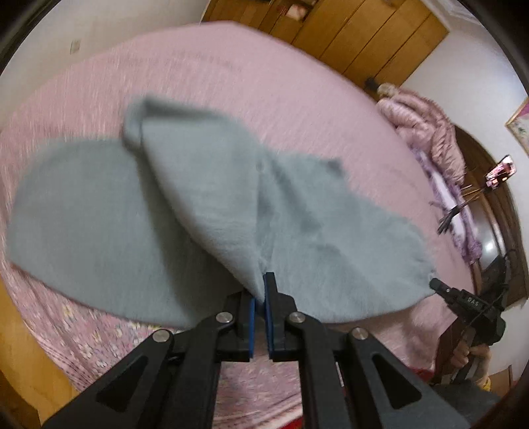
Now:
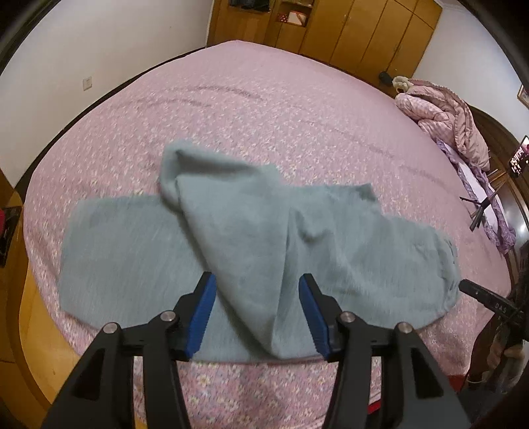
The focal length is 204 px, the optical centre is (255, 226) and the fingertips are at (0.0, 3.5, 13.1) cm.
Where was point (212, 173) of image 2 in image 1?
[180, 119]
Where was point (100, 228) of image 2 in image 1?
[58, 169]
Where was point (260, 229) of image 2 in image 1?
[228, 175]
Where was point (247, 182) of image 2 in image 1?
[217, 133]
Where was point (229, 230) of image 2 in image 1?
[194, 174]
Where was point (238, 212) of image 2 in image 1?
[204, 158]
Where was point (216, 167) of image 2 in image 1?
[184, 114]
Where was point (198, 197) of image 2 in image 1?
[162, 139]
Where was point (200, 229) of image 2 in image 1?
[162, 171]
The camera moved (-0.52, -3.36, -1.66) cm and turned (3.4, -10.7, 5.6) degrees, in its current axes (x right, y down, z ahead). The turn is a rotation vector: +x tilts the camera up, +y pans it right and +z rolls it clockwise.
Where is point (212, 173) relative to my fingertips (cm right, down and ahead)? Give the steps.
Match in image 1: (180, 119)
Lens distortion: too large to triangulate
Depth ≈ 23.3 cm
Right of the camera ≈ -5.1 cm
Down from the camera ≈ -6.3 cm
Offset = (right, down, depth) - fingertips = (-5.1, -6.3, 23.3) - (0.0, 3.5, 13.1) = (-5.1, -9.8, 10.2) cm
Between the fingers? no
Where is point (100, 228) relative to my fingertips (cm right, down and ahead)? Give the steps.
Match in image 1: (58, 169)
Lens distortion: too large to triangulate
Depth ≈ 18.0 cm
Right of the camera ≈ -17.5 cm
Down from the camera ≈ 0.3 cm
Offset = (right, down, depth) - fingertips = (-17.5, 0.3, 18.0) - (0.0, 3.5, 13.1) = (-17.5, -3.2, 4.9) cm
Between the fingers? no
